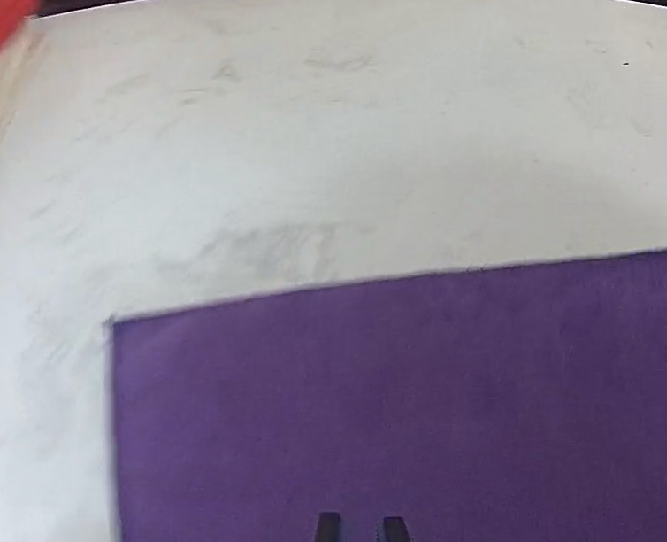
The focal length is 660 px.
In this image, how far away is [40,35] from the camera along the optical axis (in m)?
0.419

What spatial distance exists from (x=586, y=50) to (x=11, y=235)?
36.9 cm

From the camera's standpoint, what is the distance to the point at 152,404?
0.729ft

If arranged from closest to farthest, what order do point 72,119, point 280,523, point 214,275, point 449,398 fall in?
point 280,523, point 449,398, point 214,275, point 72,119

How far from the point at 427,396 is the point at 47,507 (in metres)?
0.137

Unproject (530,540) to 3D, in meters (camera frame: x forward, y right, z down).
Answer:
(0.189, 0.062, 0.084)

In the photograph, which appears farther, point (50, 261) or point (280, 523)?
point (50, 261)

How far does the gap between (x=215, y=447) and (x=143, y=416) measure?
2.9cm

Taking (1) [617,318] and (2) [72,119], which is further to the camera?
(2) [72,119]

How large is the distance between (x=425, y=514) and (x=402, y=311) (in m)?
0.083

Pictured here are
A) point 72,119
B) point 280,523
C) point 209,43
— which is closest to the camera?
point 280,523

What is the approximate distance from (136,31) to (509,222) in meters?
0.282

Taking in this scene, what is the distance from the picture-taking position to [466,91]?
0.362 meters

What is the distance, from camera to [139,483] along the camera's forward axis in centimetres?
20.2

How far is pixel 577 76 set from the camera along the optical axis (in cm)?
38.5

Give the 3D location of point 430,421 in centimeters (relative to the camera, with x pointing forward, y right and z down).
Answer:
(21.9, 3.3, 5.1)

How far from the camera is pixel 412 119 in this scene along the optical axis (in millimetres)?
341

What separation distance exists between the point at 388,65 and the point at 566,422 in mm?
243

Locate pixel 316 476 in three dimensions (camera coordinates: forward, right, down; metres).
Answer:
(0.205, -0.006, 0.066)

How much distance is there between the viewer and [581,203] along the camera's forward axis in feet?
0.989

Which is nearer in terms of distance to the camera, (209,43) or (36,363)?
(36,363)

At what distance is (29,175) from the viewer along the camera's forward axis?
31.0 cm

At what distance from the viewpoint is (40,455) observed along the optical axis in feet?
0.685
